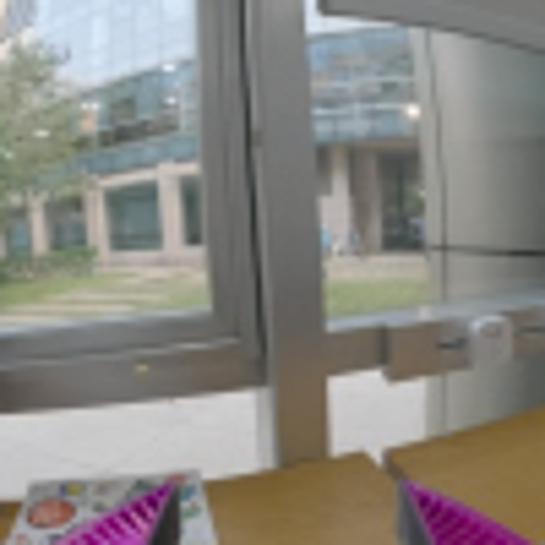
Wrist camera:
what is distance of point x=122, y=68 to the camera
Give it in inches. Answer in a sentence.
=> The estimated depth of point x=122, y=68 from the camera is 21.4 inches.
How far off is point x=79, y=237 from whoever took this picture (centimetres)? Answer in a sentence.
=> Along the camera's viewing axis, point x=79, y=237 is 55.7 centimetres out.
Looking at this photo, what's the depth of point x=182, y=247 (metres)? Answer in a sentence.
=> The camera sees point x=182, y=247 at a depth of 0.585 metres.
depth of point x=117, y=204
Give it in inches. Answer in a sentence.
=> From the lens, point x=117, y=204 is about 22.2 inches away.
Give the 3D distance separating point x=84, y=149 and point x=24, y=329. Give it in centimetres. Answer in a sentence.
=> The distance from point x=84, y=149 to point x=24, y=329 is 23.3 centimetres.
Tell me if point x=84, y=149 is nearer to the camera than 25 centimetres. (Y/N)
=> N
